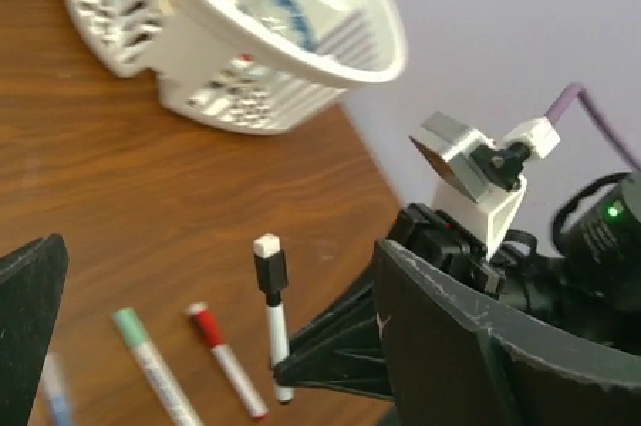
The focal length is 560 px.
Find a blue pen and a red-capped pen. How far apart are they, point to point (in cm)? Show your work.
Blue pen: at (53, 384), depth ≈ 37.4 cm
Red-capped pen: at (198, 313), depth ≈ 47.1 cm
Offset in the image plane ≈ 9.3 cm
Depth offset = 47.1 - 37.4 = 9.7 cm
Distance = √(offset in the image plane² + depth offset²) = √(9.3² + 9.7²) = 13.4 cm
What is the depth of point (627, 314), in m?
0.302
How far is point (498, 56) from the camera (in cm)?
75.3
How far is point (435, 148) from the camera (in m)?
0.292
